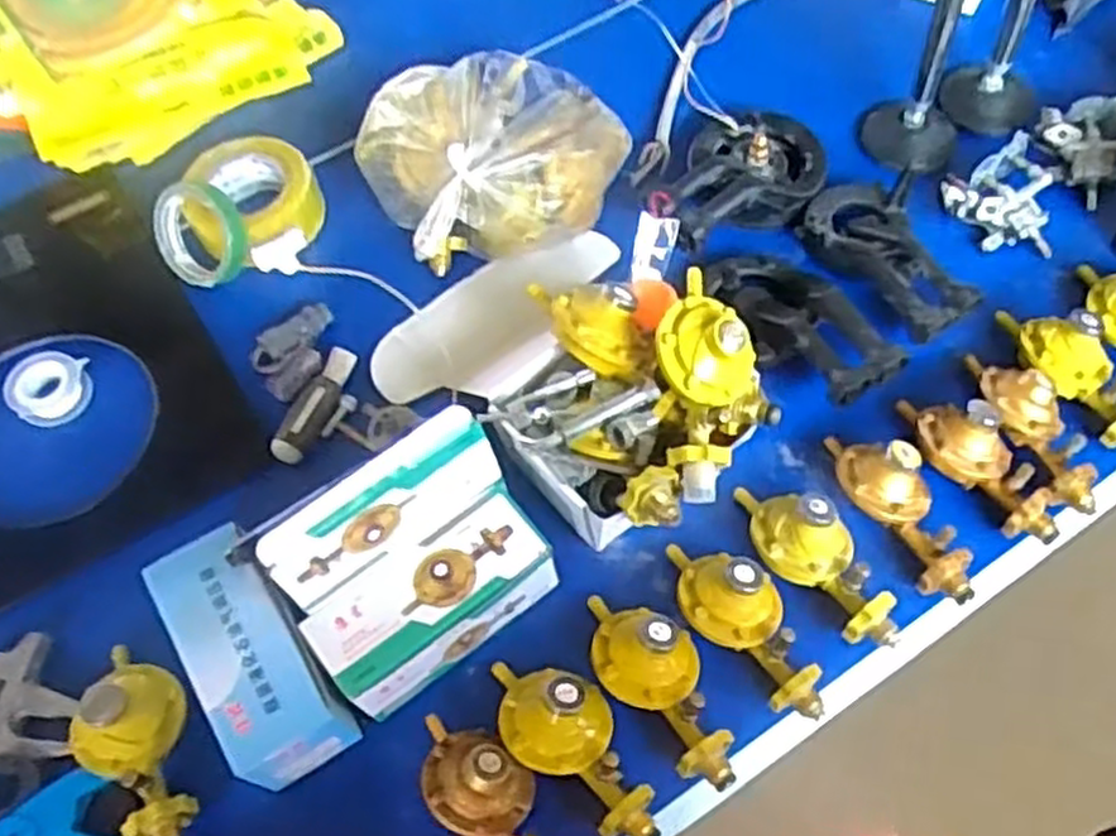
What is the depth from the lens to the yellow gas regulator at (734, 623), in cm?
71.6
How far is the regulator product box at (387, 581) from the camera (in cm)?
69.6
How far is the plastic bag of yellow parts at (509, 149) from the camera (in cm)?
89.7
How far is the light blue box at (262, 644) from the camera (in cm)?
70.8
